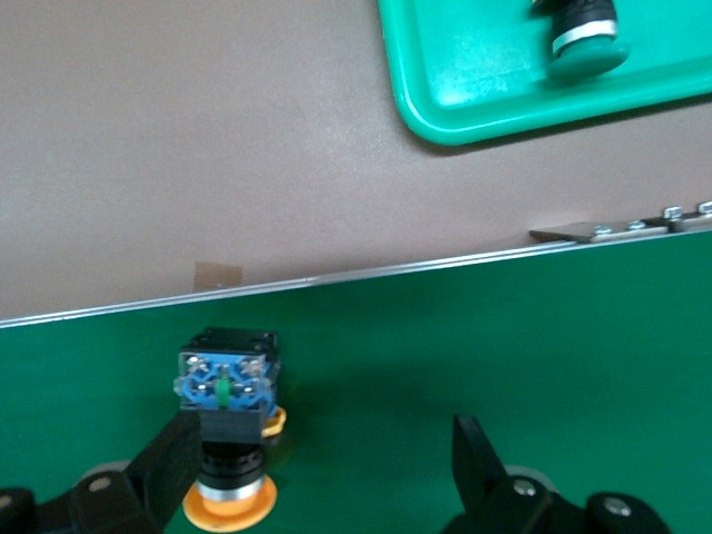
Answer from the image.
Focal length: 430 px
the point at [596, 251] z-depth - 18 centimeters.
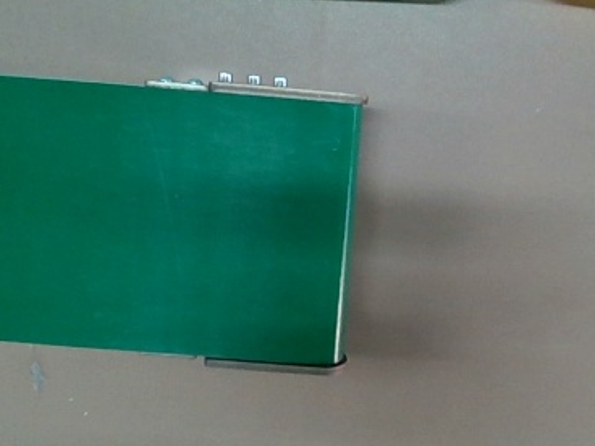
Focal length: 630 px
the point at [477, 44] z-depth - 38 centimeters.
